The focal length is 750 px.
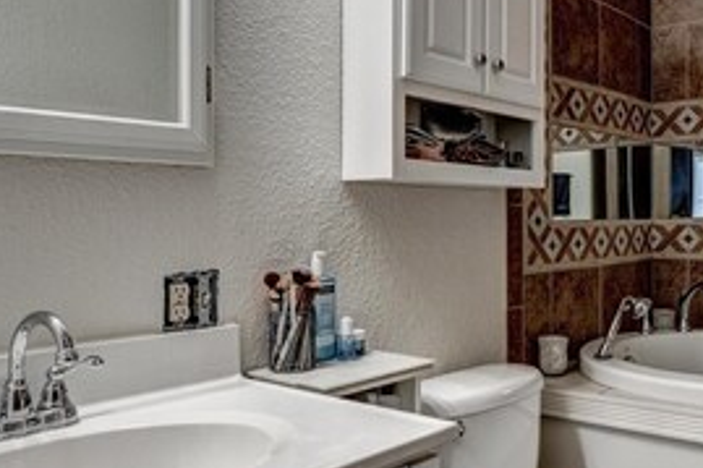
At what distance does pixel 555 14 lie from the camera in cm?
238

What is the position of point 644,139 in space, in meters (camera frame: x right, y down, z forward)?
(1.15, -0.37, 2.78)

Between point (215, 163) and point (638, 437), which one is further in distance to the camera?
point (638, 437)

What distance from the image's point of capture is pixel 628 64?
8.93ft

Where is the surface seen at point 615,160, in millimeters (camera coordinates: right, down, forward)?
(973, -269, 2624)

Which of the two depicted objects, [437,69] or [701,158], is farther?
[701,158]

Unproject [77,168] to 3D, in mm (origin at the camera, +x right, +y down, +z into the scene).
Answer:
(-447, -111, 1372)

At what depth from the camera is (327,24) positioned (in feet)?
5.68

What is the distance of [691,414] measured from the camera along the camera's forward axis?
177 centimetres

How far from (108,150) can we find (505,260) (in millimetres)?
1226

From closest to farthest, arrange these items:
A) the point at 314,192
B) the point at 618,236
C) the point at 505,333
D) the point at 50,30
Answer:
the point at 50,30 → the point at 314,192 → the point at 505,333 → the point at 618,236

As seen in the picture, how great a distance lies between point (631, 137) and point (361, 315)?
1.49 m

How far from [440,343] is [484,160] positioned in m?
0.50

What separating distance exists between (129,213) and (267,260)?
309 millimetres

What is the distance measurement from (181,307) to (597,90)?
5.64 feet

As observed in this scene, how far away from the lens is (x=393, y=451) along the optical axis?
1.06 metres

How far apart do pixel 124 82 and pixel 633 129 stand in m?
1.99

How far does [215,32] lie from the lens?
1527 mm

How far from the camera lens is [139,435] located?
1234mm

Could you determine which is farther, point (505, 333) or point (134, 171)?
point (505, 333)

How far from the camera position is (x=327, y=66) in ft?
5.68

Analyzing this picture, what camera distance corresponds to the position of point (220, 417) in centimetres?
126

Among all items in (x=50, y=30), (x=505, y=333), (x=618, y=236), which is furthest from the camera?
(x=618, y=236)
